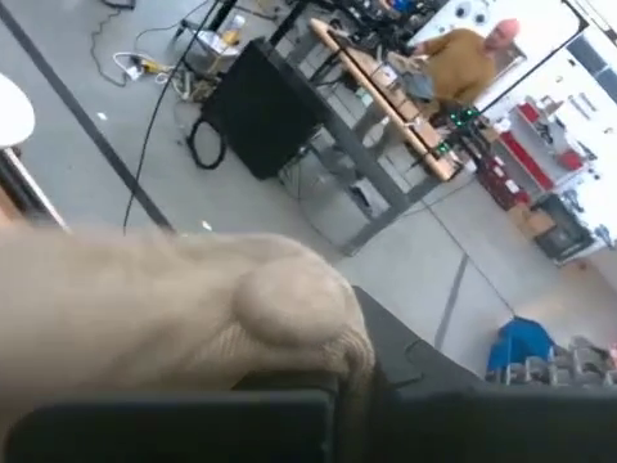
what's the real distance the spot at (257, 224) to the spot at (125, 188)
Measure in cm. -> 75 cm
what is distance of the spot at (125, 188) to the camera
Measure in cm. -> 180 cm
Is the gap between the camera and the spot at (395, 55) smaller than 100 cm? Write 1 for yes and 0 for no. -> 0
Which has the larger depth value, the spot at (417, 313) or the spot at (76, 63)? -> the spot at (417, 313)
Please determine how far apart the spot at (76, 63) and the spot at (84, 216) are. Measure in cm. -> 100 cm
